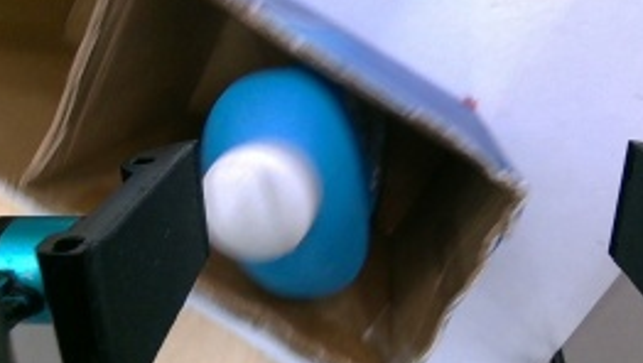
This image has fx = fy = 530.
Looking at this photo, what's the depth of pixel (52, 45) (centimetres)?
32.7 cm
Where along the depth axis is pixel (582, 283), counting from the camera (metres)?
0.339 m
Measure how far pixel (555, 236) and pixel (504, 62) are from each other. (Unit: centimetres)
11.7 cm
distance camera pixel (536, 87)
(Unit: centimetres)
31.0 cm
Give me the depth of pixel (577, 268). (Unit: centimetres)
33.7 cm
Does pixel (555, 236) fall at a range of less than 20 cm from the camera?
Nope
